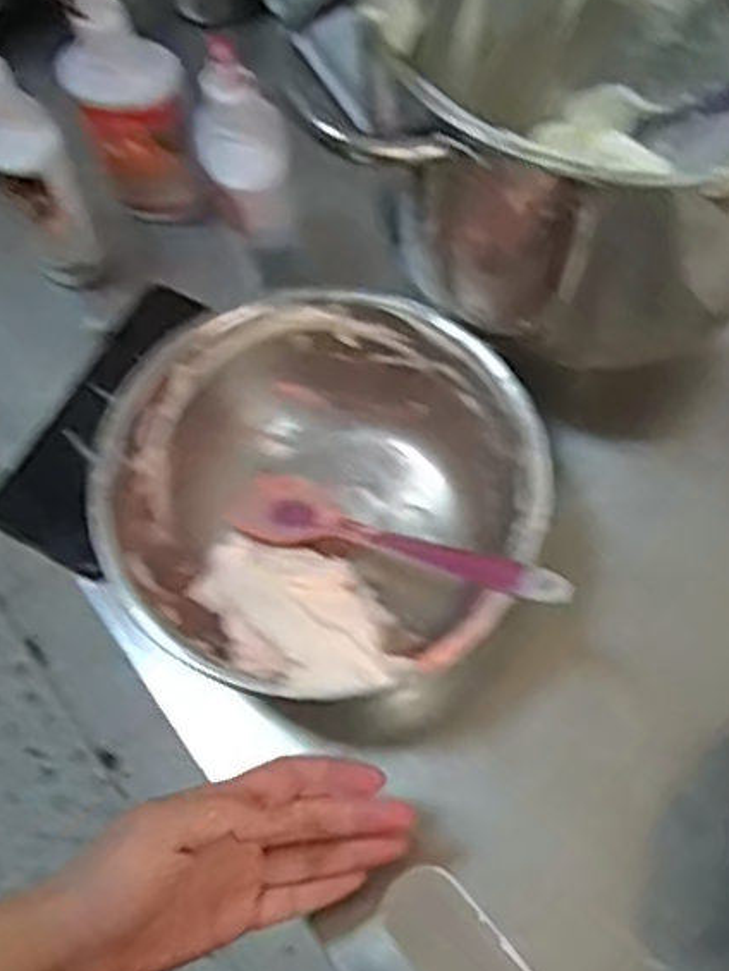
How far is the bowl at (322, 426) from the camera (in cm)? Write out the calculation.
Endpoints: (88, 497), (553, 497)
True size ≈ 24.1 cm
Size in pixels = 553 - 88 = 465 px
Focal length ≈ 1070 px
Depth = focal length * true size / size in pixels = 1070 * 24.1 / 465 = 55.5 cm
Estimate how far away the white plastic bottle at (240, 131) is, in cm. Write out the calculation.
Endpoints: (232, 46), (249, 248)
True size ≈ 10.5 cm
Size in pixels = sqrt((249 - 232)^2 + (248 - 46)^2) = 203 px
Depth = focal length * true size / size in pixels = 1070 * 10.5 / 203 = 55.3 cm
